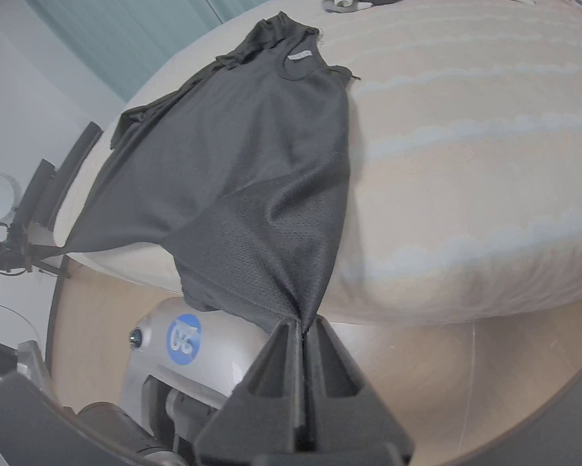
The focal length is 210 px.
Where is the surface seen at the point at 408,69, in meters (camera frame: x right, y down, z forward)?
(0.107, -0.146, 0.135)

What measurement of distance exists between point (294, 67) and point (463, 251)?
0.258 meters

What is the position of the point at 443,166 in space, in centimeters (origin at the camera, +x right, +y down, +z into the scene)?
(8.6, -3.6, 9.5)

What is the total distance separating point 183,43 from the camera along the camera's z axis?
121.4 centimetres

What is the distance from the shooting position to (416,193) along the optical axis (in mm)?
98

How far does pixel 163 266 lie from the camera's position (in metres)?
0.193

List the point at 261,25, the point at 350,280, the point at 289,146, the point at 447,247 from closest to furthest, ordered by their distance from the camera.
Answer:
the point at 447,247 → the point at 350,280 → the point at 289,146 → the point at 261,25

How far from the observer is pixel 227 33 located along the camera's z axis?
540 millimetres

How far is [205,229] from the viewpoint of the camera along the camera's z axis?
0.430 feet

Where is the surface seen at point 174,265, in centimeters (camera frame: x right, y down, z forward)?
(-11.1, 3.2, 18.2)

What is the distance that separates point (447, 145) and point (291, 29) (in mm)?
344

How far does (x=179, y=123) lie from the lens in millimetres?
276

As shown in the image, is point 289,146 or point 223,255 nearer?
point 223,255

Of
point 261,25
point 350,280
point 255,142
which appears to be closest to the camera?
point 350,280

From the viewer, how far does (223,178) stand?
6.56 inches

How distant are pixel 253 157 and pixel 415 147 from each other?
0.121 meters

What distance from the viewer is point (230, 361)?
29.3 cm

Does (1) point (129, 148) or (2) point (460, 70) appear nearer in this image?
(2) point (460, 70)

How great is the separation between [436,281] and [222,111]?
0.269 meters

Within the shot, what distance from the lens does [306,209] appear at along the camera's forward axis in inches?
4.30

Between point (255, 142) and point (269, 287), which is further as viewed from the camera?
point (255, 142)

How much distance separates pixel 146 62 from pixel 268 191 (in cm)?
247.9

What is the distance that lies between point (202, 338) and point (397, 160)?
1.237 feet
